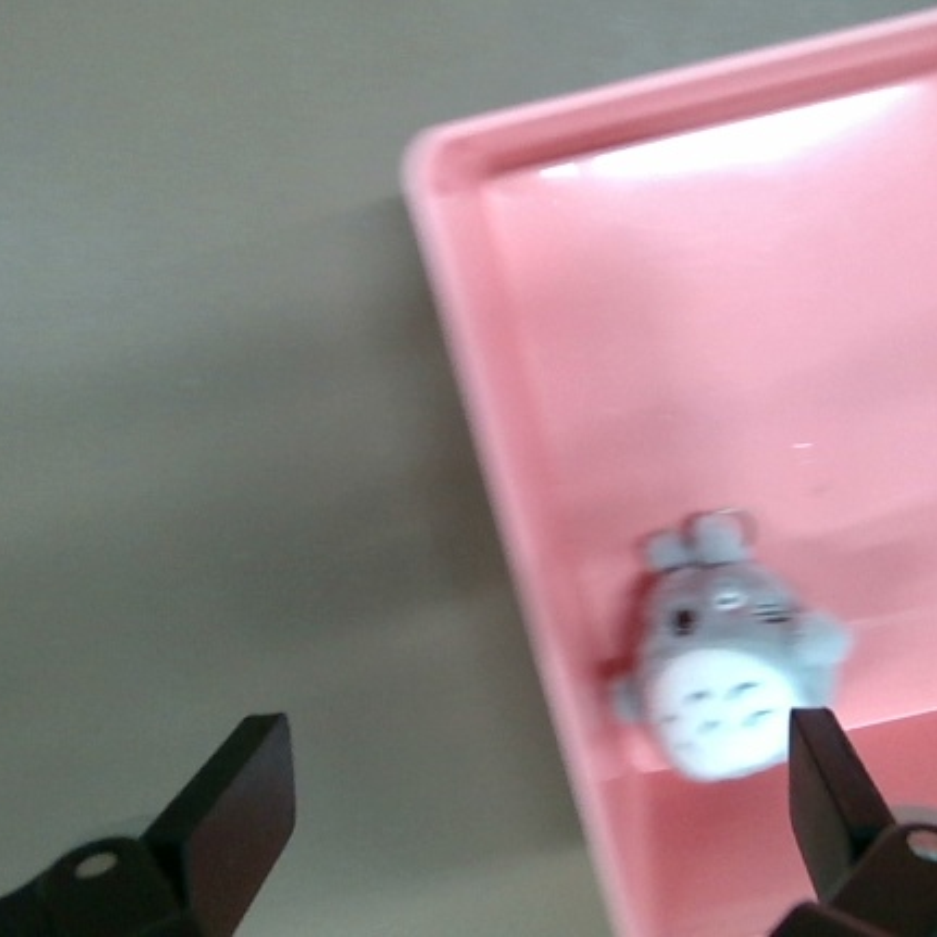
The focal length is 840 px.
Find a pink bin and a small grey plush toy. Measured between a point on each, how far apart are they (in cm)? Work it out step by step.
Pink bin: at (879, 285), depth ≈ 35.9 cm
Small grey plush toy: at (733, 655), depth ≈ 33.0 cm
Difference in the image plane ≈ 16.4 cm
Depth difference = 35.9 - 33.0 = 2.9 cm
Straight-line distance = sqrt(difference in the image plane^2 + depth difference^2) = sqrt(16.4^2 + 2.9^2) = 16.7 cm
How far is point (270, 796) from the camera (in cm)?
14.0
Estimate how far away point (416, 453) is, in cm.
37.4
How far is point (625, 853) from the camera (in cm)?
35.0
